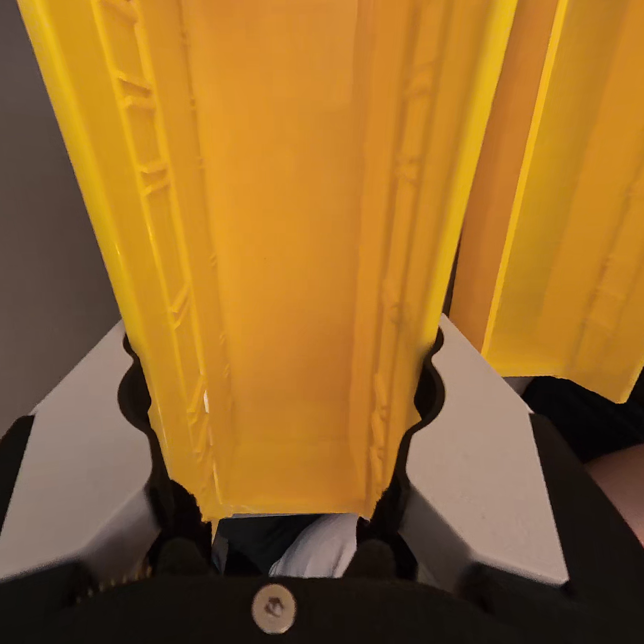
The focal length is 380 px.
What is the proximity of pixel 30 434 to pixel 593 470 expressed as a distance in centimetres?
48.4

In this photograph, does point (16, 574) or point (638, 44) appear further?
point (638, 44)

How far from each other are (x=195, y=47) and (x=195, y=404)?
0.15 m

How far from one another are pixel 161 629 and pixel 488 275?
0.26 m

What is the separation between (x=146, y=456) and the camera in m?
0.07

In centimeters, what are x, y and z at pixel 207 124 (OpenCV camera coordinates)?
(-5.3, -8.9, 17.4)

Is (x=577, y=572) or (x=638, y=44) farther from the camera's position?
(x=638, y=44)

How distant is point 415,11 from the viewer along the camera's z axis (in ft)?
0.41

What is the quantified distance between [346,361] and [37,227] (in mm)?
295

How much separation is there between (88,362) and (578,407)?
439 mm

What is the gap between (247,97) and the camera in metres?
0.17

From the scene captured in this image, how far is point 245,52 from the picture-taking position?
6.49 inches

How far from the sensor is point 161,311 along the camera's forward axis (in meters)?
0.13

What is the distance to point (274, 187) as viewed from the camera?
0.19m

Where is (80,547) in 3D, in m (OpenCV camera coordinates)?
(-0.039, 0.036, 0.055)

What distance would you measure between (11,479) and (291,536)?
0.68m

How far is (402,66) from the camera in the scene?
13.6cm

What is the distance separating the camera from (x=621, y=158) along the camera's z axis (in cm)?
28.1

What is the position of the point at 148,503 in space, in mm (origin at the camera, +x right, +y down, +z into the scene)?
(-32, 33, 65)

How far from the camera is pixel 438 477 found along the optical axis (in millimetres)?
72
